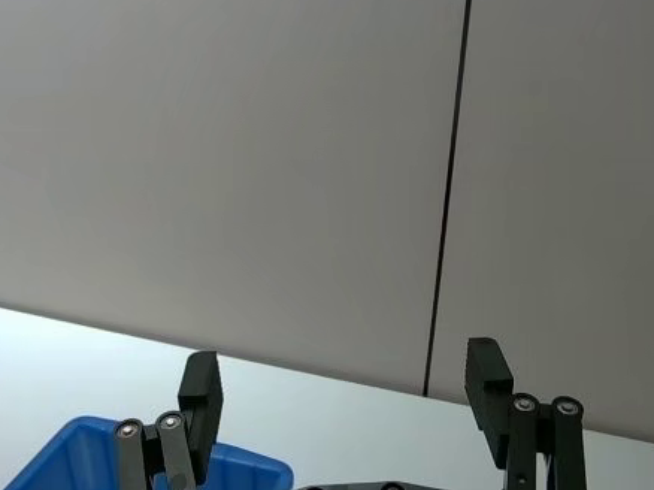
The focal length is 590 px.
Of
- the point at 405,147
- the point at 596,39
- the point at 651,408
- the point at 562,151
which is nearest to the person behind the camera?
the point at 596,39

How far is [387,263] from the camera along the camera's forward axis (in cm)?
54.4

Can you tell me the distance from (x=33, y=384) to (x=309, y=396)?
26.9cm

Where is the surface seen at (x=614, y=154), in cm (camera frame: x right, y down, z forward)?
(22.3, -7.0, 45.2)

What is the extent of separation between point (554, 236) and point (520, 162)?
0.071 meters

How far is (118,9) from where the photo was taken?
518 mm

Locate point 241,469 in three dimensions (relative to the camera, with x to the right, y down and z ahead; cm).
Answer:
(-5.9, 15.5, 41.3)

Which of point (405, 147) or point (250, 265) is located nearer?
point (405, 147)

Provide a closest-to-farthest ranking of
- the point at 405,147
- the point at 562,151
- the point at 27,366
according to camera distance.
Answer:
the point at 562,151 → the point at 405,147 → the point at 27,366

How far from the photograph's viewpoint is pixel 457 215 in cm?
50.7

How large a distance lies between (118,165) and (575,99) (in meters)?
0.422

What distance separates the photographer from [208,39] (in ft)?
1.660

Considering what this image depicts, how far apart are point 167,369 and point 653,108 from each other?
0.495 meters

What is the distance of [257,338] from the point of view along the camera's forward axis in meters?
0.618

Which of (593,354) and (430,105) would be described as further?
(593,354)

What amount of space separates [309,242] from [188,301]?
6.19 inches

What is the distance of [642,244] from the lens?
473mm

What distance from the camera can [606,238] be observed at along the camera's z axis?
479 millimetres

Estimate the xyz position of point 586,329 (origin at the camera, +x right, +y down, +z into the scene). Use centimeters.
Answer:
(22.6, 7.4, 51.6)

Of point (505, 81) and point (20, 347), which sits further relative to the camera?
point (20, 347)

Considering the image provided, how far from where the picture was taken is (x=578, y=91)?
0.441 meters

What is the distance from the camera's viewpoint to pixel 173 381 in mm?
588

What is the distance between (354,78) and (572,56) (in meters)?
0.169
